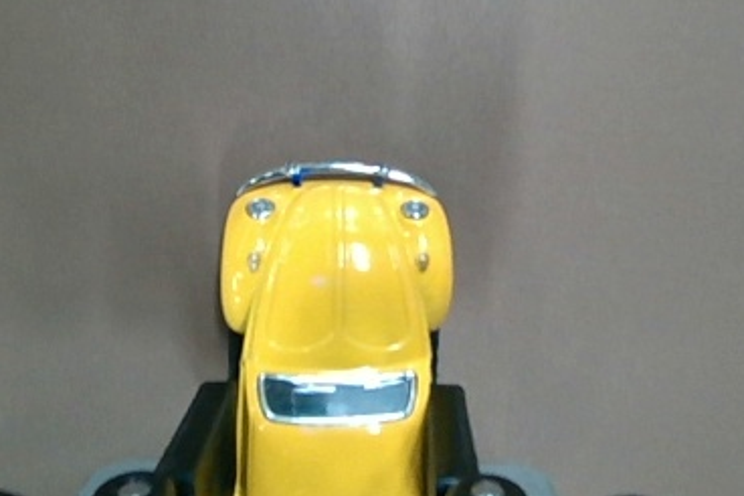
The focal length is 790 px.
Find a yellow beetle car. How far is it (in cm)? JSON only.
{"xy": [338, 254], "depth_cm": 14.7}
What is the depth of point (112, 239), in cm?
16.8
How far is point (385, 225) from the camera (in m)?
0.150
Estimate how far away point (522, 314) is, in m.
0.179
